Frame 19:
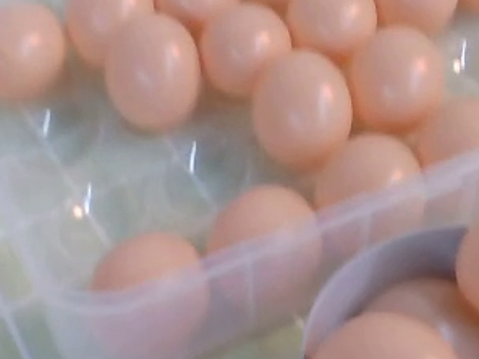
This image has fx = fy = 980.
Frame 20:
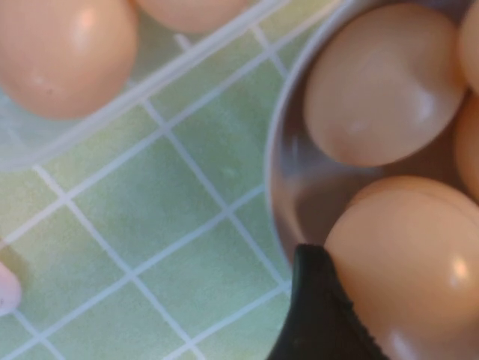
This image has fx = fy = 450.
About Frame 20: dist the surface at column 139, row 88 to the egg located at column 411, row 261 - 11.0 cm
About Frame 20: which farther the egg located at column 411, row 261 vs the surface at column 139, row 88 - the surface at column 139, row 88
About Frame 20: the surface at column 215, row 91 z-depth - 16.7 cm
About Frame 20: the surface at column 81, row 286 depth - 18.5 cm
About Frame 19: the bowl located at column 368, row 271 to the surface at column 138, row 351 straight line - 8.4 cm
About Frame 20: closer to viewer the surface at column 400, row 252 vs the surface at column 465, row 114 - the surface at column 400, row 252
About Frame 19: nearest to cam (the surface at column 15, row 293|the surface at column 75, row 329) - the surface at column 75, row 329
